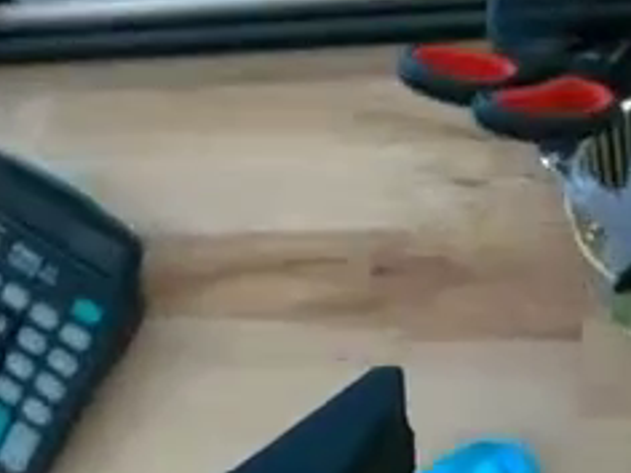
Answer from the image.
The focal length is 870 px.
Estimate the true distance between the surface at <215, 249> and the surface at <346, 81>. (in cm) Answer in JSON.
=> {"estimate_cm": 11.3}
Please tell me the depth of the surface at <354, 391> as seen from the camera. (in cm) Answer in JSON.
=> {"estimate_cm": 9.8}
From this vantage point, how far off is the surface at <68, 92> in cm? Answer in JSON.
=> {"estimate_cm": 54.0}
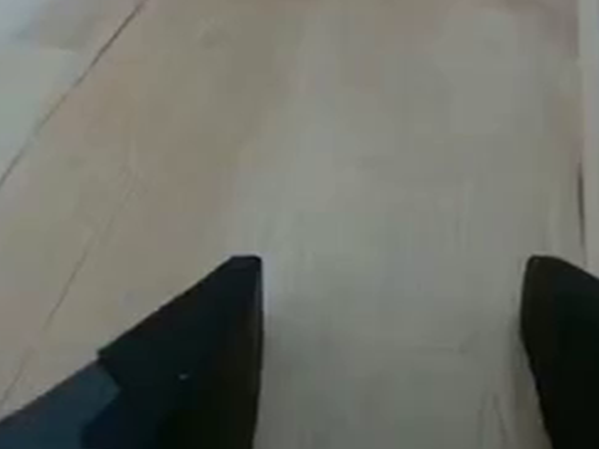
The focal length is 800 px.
Estimate the true distance between the surface at <139, 240> and the surface at <570, 99>. (in cm) Answer in JSON.
=> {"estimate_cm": 7.9}
Please tell me the depth of the surface at <139, 240> as seen from the camera. (in cm) Answer in JSON.
=> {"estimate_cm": 12.6}
From this vantage point, how far off is the surface at <356, 186> in cm? Answer in JSON.
=> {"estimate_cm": 13.1}
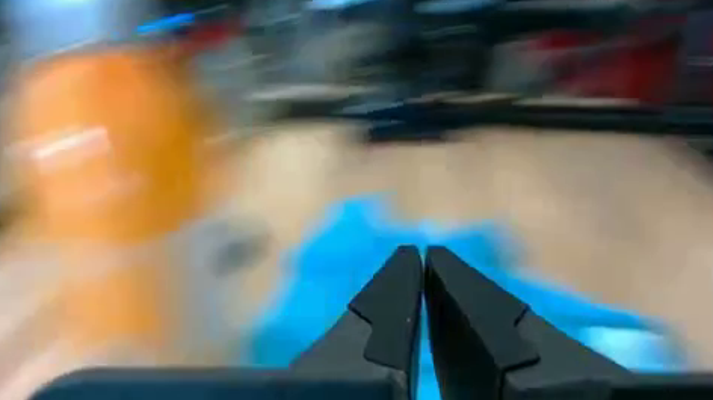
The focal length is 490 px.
Estimate the true distance between the surface at <307, 162> and the surface at <275, 276>. (in cm) Answer in JSON.
=> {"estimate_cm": 22.1}
Please tell me the depth of the surface at <307, 162> as seen from the camera. (in cm) Answer in JSON.
=> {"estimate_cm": 57.4}
From this vantage point, how far off is the surface at <275, 276> in cm? Answer in JSON.
=> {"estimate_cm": 37.8}
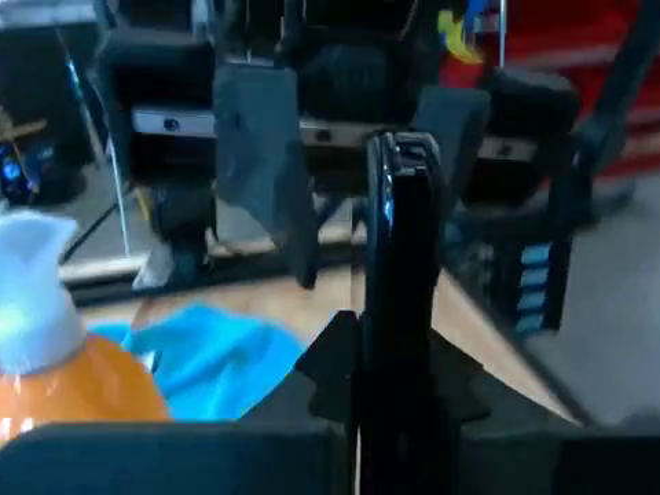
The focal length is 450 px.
Estimate the true distance between the surface at <58, 43> and the surface at <253, 79>. (in cm) Answer in JSON.
=> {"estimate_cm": 476.7}
Please tell me the depth of the surface at <151, 274> as seen from the camera. (in cm) Answer in JSON.
=> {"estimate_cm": 67.4}
From this vantage point, how far off is the surface at <453, 113> in cm? Answer in JSON.
=> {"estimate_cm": 16.8}
